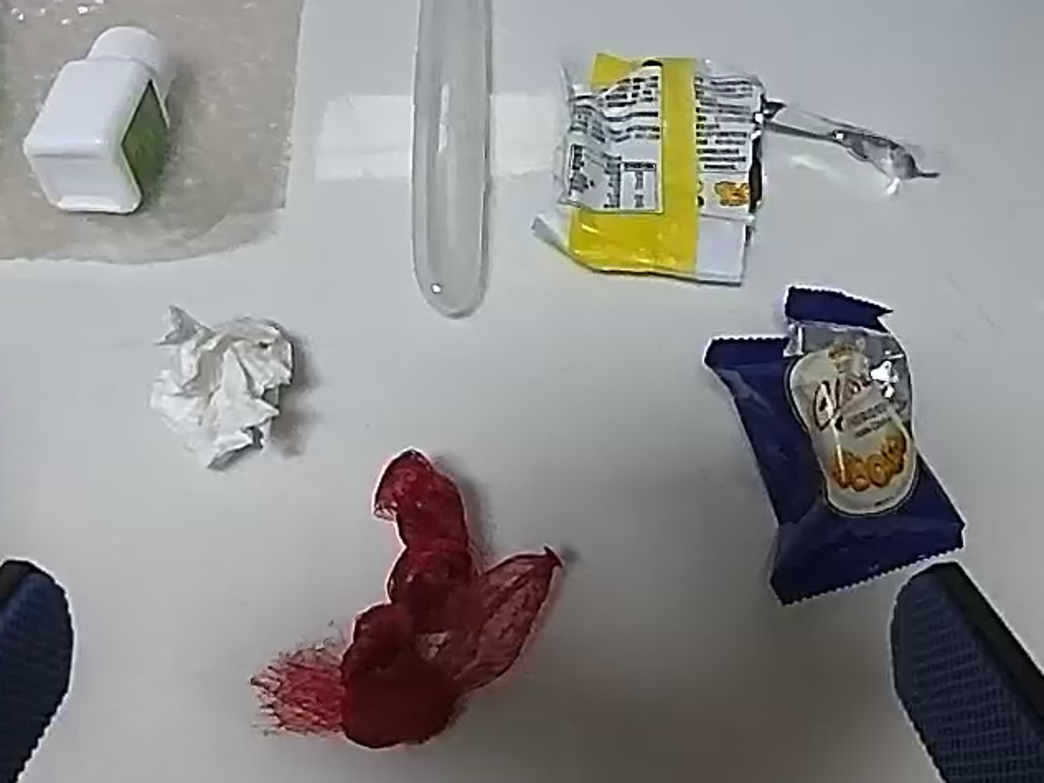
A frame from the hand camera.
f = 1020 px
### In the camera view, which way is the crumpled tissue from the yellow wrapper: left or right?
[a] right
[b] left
[b]

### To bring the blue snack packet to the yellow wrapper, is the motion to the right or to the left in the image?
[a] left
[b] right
[a]

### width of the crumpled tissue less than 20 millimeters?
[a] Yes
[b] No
[b]

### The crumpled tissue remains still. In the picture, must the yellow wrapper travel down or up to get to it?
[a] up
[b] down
[b]

